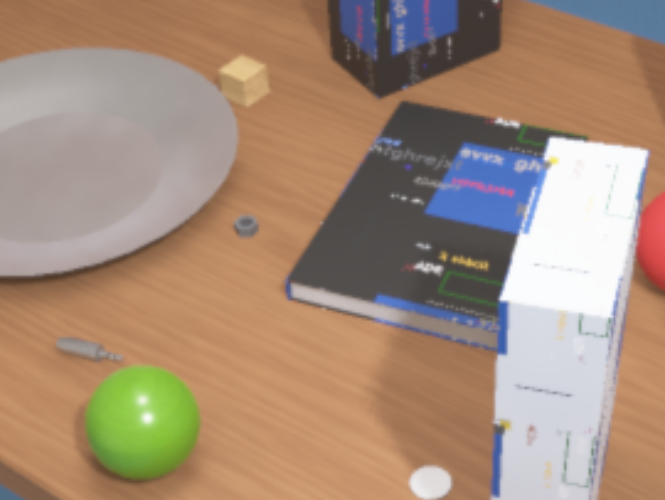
What's the range from the camera to the box at pixel (560, 365) in mm? 471 millimeters
I'm wondering how far the box at pixel (560, 365) is from the plate at pixel (50, 161). Measure in mm. 470 millimeters
Report the point-to-point distance between the spot at pixel (378, 262) and the spot at pixel (208, 331). Measure in mm. 104 millimeters
From the spot at pixel (225, 84), how far is the cube at pixel (245, 80) in mm? 21 millimeters
am i right that the spot at pixel (378, 262) is further from camera than the plate at pixel (50, 161)
Reply YES or NO. NO
Tell me how far into the scene the spot at pixel (139, 309) sits, measured from the camera. Measure in mm. 740 millimeters
